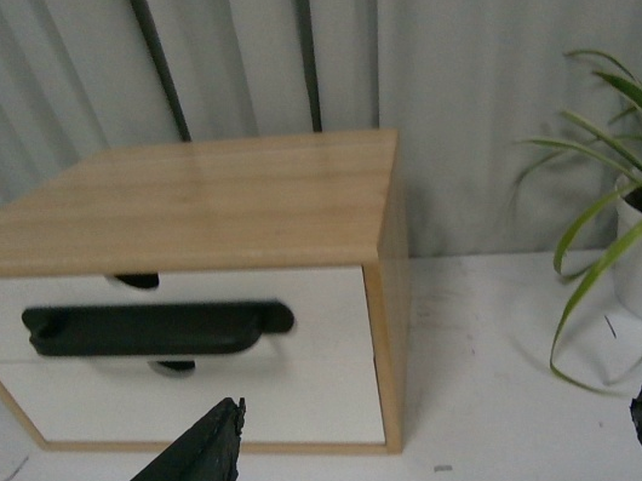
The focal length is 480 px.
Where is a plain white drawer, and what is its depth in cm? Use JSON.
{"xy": [294, 408], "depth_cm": 40.5}
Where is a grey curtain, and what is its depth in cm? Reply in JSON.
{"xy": [475, 104], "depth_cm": 56.1}
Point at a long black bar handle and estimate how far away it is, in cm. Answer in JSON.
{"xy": [154, 328], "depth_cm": 33.1}
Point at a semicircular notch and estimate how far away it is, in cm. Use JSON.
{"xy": [137, 282], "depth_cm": 34.0}
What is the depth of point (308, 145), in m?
0.506
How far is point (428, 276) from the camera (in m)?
0.672
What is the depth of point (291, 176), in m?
0.432
